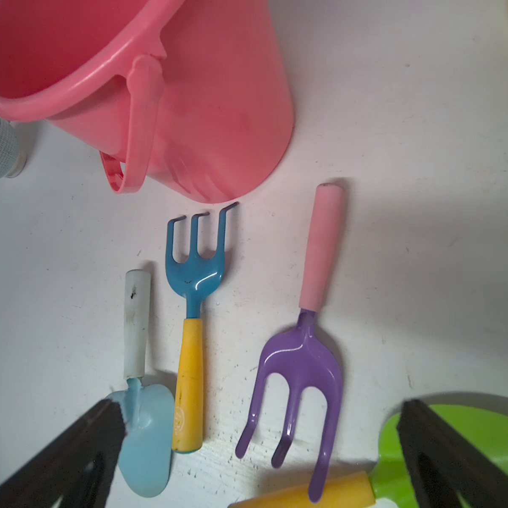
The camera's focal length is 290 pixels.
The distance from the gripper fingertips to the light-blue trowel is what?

20.6 cm

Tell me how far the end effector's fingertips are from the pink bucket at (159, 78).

14.1 cm

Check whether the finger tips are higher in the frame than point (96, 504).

yes

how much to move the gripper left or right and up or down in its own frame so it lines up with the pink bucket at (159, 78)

4.9 cm to the left, 9.6 cm up

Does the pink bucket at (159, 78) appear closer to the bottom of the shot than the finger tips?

no

